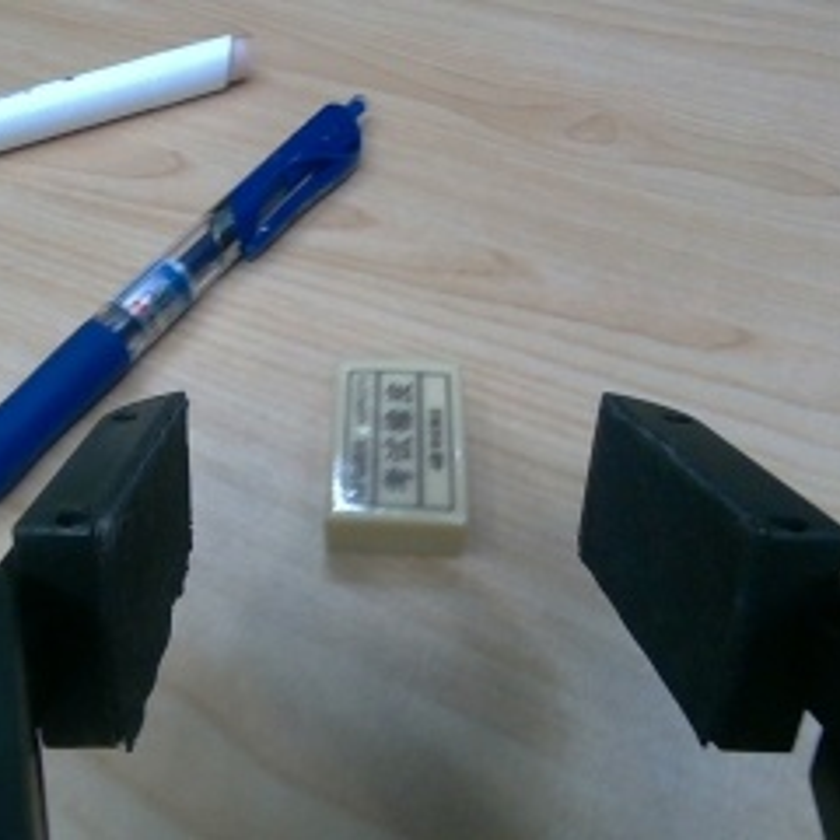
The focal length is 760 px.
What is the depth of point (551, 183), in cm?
18.2
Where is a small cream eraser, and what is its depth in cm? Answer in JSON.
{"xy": [400, 498], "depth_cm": 11.9}
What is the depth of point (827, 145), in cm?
18.9
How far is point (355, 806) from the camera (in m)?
0.105
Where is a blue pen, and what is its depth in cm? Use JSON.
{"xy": [306, 166], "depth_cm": 17.4}
